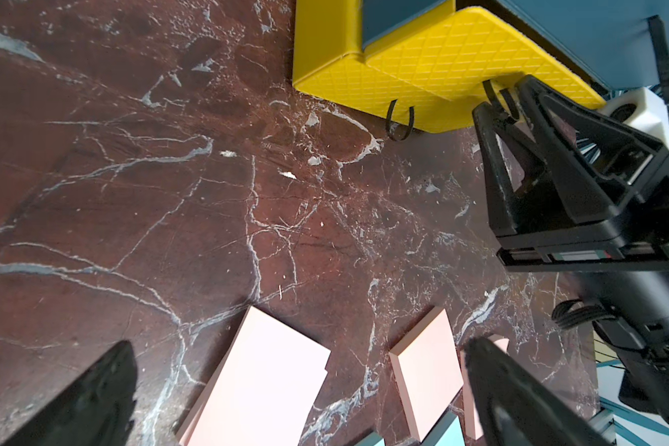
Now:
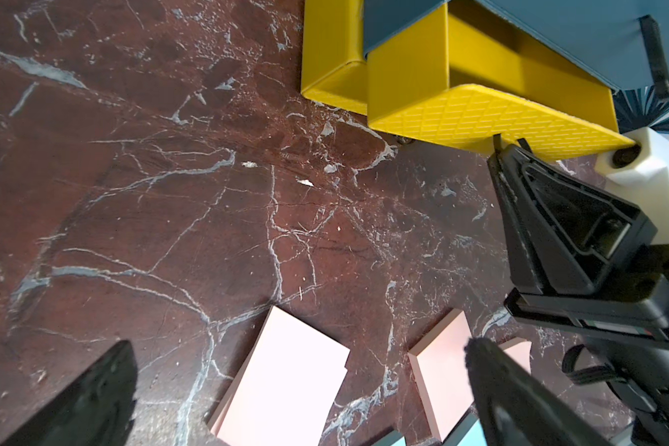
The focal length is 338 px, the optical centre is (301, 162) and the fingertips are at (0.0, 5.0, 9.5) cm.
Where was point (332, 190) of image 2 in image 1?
[315, 184]
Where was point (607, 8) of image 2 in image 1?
[615, 5]
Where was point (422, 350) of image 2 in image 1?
[403, 349]
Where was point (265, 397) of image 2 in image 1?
[240, 403]
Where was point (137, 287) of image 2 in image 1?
[99, 286]
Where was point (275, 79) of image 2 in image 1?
[258, 63]
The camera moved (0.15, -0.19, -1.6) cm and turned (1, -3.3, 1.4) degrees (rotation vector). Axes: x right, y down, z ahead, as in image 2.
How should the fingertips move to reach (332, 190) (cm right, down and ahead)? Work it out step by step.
Same point in image 1: (315, 184)
Lens distortion: small
Corrected for the turn = (315, 184) rotated by (-1, 3.3, -1.4) degrees = (335, 189)
Parallax in x = 335 − 332 = 3 px, too small to triangulate
Estimated depth ≈ 28.6 cm
Right of the camera ≈ 2.6 cm
Down from the camera ≈ 2.2 cm
From the fingertips = (right, down, depth) − fingertips = (2.6, 2.2, 28.6) − (0.0, 5.0, 9.5) = (2.6, -2.8, 19.1) cm
Between the fingers? no
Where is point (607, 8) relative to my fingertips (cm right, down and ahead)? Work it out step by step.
Same point in image 1: (615, 5)
Lens distortion: small
Corrected for the turn = (615, 5) rotated by (-1, 3.3, -1.4) degrees = (646, -5)
Parallax in x = 646 − 607 = 39 px
Pixels from centre = 646 − 301 = 345 px
Depth = (focal length × move right − pixels from centre × move ahead) / parallax = (338 × 0.15 − 345 × (-1.6)) / 39 = (50.7 − (-552)) / 39 = 602.7 / 39 = 15.5 cm
Right of the camera ≈ 14.1 cm
Down from the camera ≈ -6.7 cm
From the fingertips = (right, down, depth) − fingertips = (14.1, -6.7, 15.5) − (0.0, 5.0, 9.5) = (14.1, -11.7, 6.0) cm
Between the fingers? no
